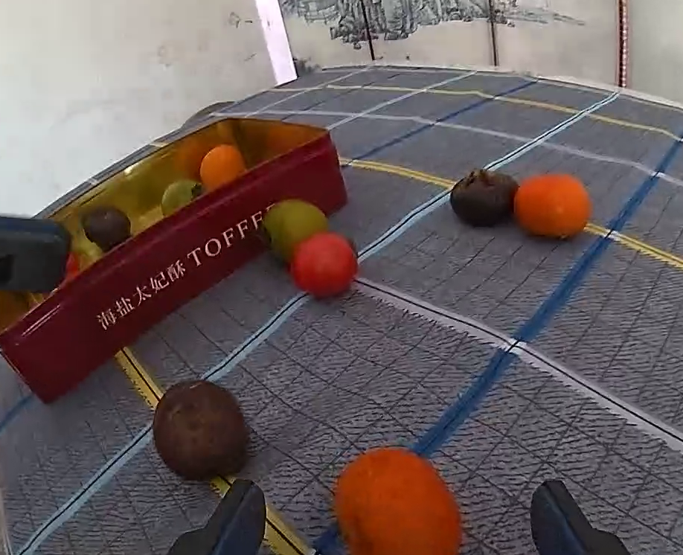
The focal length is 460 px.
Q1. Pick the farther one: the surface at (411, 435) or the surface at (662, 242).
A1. The surface at (662, 242)

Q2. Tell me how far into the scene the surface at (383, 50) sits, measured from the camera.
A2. 145.0 cm

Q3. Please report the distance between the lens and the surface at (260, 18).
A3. 176.3 cm

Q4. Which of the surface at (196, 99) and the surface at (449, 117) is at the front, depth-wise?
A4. The surface at (449, 117)

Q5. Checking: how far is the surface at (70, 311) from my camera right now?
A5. 20.9 cm

